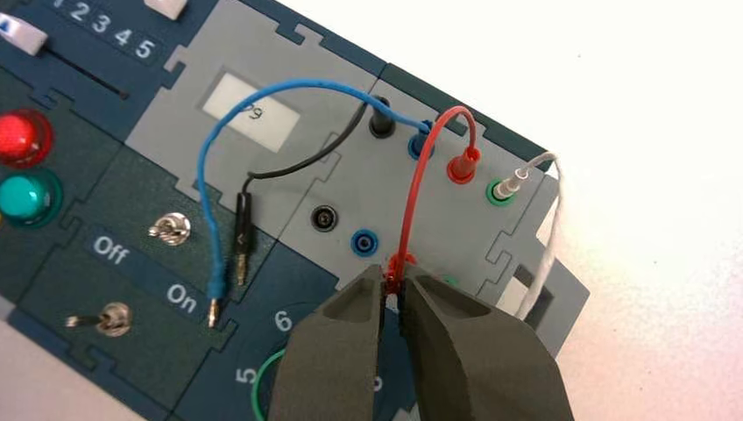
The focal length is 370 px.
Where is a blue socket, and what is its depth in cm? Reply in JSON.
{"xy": [364, 241], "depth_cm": 18.8}
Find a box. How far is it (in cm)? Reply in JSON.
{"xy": [264, 141], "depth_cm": 19.6}
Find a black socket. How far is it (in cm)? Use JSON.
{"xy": [327, 217], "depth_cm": 18.8}
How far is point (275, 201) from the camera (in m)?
0.19
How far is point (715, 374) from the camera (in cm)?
25.6
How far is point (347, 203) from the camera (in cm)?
19.0
